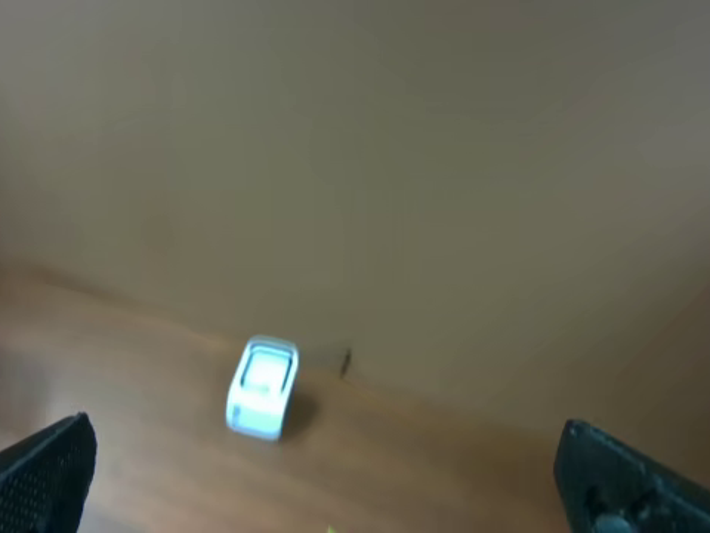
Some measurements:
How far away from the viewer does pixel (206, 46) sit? 67.1 centimetres
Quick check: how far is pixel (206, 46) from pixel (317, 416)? 59.4 centimetres
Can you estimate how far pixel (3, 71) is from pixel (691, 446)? 127.3 centimetres
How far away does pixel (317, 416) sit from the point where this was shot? 79.0 centimetres
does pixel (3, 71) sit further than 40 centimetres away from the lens yes
